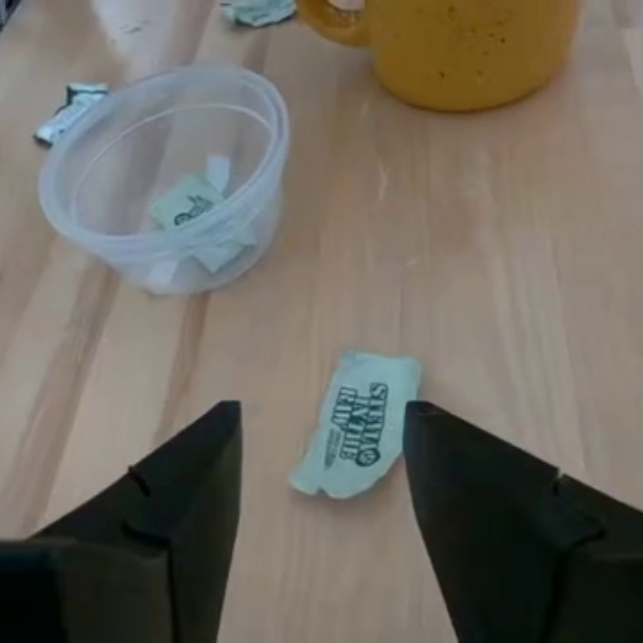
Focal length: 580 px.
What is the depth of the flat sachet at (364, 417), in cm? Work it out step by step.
Real size ≈ 5.6 cm
Edge pixels: (332, 497), (390, 356)
Size in the image = √((390 - 332)² + (497 - 356)²) = 152 px
Distance = focal length × real size / size in the image = 580 × 5.6 / 152 = 21.4 cm
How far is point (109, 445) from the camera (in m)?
0.225
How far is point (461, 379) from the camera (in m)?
0.206
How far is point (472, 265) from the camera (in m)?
0.231
